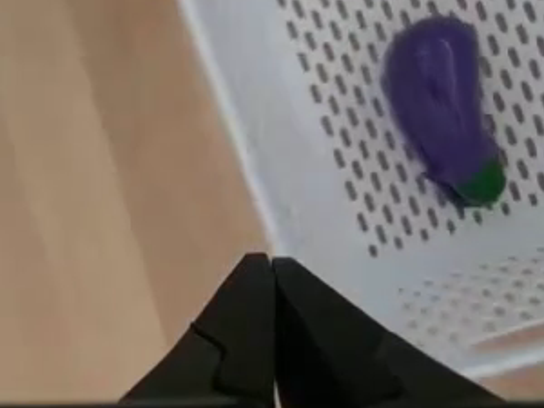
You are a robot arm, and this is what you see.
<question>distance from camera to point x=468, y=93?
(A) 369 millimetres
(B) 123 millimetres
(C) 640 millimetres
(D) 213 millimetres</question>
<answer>(D) 213 millimetres</answer>
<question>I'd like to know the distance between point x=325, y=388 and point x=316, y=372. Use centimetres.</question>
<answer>0.3 centimetres</answer>
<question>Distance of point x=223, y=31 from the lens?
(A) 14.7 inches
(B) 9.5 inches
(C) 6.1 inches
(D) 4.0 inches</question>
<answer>(B) 9.5 inches</answer>
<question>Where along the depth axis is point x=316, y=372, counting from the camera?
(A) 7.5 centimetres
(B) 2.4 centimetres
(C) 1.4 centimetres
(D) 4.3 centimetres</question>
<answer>(A) 7.5 centimetres</answer>
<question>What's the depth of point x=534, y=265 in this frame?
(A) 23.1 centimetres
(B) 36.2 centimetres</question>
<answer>(A) 23.1 centimetres</answer>
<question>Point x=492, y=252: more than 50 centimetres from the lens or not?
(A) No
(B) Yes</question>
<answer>(A) No</answer>
